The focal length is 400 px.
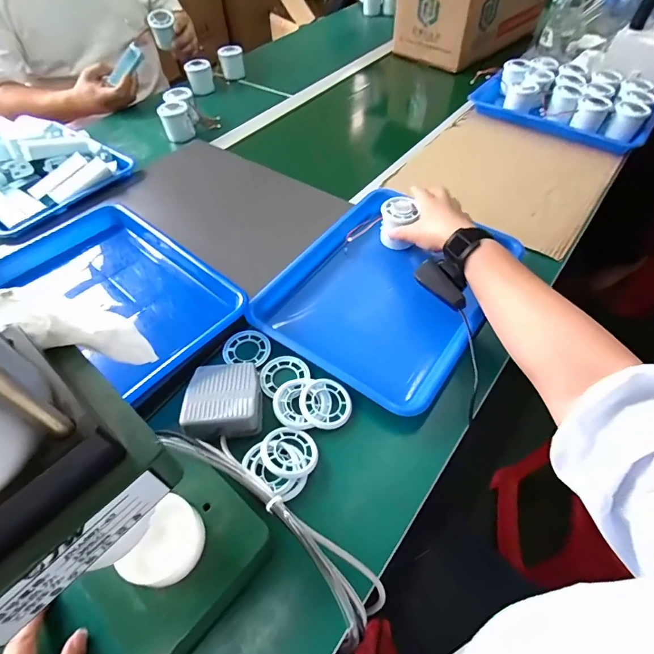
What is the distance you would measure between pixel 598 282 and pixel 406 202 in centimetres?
164.2

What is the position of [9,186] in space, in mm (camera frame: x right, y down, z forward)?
(-553, -246, 691)

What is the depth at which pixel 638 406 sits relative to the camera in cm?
29.1

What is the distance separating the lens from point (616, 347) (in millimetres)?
354

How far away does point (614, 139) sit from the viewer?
738 millimetres

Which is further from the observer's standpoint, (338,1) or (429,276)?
(338,1)

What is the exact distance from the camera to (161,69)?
1.206m

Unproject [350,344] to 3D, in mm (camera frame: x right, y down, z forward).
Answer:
(34, 25, 573)

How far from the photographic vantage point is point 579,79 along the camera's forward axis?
82.5 centimetres

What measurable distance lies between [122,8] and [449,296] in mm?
1188

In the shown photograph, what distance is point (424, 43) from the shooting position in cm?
101.1

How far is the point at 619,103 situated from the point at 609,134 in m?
0.067

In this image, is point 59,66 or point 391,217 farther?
point 59,66

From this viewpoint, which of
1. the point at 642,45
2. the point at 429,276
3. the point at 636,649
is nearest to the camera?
the point at 636,649

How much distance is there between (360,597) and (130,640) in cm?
17.5

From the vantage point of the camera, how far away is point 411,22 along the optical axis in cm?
100.1

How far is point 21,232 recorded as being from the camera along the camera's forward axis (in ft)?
2.079

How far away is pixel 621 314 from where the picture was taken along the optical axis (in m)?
1.778

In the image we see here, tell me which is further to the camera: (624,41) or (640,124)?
(624,41)

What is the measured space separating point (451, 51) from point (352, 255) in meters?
0.714

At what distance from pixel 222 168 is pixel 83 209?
245 mm

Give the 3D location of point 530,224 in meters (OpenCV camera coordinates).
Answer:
(0.329, -0.166, 0.640)

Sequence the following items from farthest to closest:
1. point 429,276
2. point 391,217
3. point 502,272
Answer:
point 391,217 → point 429,276 → point 502,272
